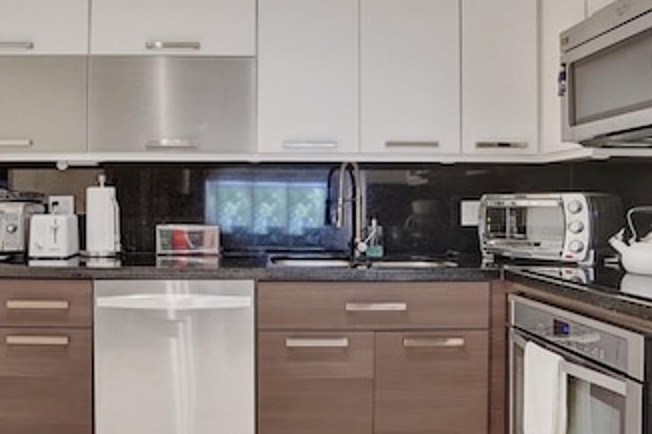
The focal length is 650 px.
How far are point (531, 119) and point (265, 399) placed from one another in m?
1.70

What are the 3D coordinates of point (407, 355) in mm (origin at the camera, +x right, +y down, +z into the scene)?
(308, 536, 2604)

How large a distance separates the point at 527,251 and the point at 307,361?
1.01 metres

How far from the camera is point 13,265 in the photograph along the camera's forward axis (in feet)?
8.19

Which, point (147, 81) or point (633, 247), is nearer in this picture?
point (633, 247)

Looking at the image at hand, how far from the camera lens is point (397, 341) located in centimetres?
260

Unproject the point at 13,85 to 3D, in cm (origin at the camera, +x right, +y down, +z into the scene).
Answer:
(-139, -58, 273)

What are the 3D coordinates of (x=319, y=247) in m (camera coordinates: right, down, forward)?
(-0.04, 0.14, 3.22)

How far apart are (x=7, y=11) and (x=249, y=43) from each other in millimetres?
1079

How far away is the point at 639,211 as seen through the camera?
2721 mm

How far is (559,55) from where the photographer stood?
110 inches

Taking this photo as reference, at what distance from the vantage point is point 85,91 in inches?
108

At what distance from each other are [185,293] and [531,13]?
196 cm

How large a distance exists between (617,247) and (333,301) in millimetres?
1032

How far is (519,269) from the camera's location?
8.48 feet

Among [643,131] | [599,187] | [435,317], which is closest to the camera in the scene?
[643,131]

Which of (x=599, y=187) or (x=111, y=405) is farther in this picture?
(x=599, y=187)

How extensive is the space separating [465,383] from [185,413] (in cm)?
110

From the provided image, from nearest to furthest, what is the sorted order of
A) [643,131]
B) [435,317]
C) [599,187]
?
[643,131] < [435,317] < [599,187]

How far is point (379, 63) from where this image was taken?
2.90 metres

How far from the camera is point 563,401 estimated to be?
7.09ft

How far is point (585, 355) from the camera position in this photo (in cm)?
206

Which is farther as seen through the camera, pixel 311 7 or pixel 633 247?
pixel 311 7
